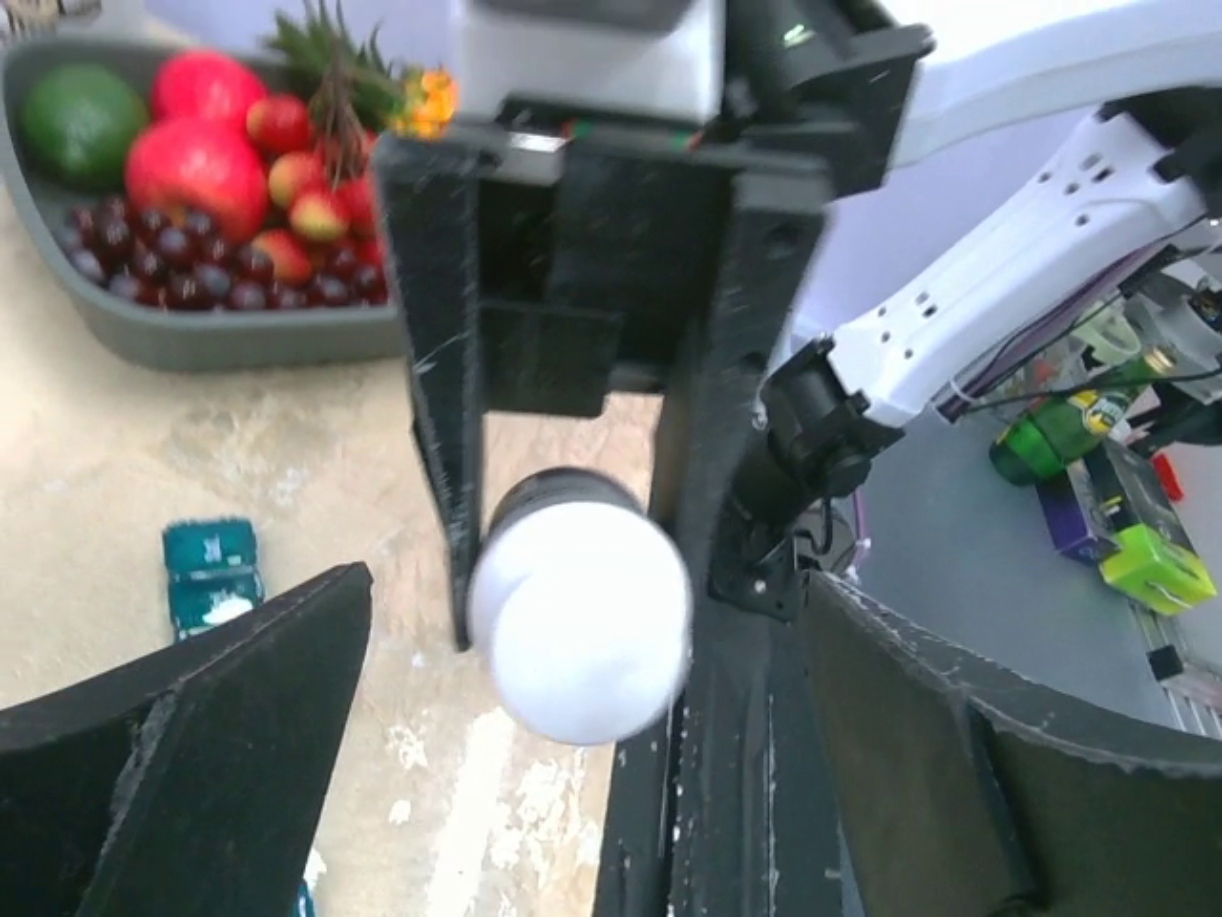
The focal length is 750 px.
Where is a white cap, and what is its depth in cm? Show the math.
Pixel: (579, 610)
Opposite edges: (579, 503), (579, 744)
Apparent size = 744 - 503 = 241 px
Physical size ~ 5.0 cm
Depth = focal length * physical size / apparent size = 750 * 5.0 / 241 = 15.6 cm
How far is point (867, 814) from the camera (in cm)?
10.7
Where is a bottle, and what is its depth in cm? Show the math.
Pixel: (1062, 428)
Opposite edges: (1070, 396), (1101, 443)
Apparent size = sqrt((1101 - 1070)**2 + (443 - 396)**2) = 56 px
Physical size ~ 5.5 cm
Depth = focal length * physical size / apparent size = 750 * 5.5 / 56 = 73.7 cm
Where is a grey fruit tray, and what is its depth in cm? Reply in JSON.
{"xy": [176, 342], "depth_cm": 39.9}
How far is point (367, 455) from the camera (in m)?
0.46
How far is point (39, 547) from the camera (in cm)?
35.0
